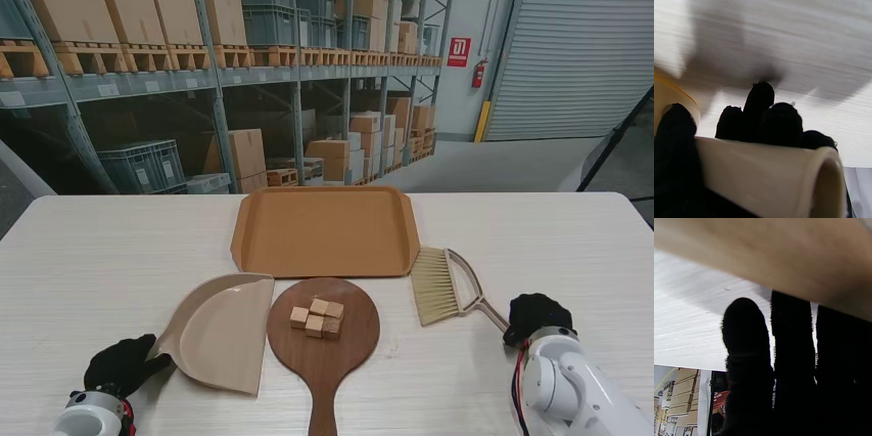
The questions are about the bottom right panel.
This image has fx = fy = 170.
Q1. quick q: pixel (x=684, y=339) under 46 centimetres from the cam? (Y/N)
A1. Y.

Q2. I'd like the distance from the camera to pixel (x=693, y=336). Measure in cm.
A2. ~18.0 centimetres.

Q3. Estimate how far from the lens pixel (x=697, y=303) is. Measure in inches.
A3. ~4.4 inches.

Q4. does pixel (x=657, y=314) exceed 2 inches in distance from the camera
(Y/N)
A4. Y.

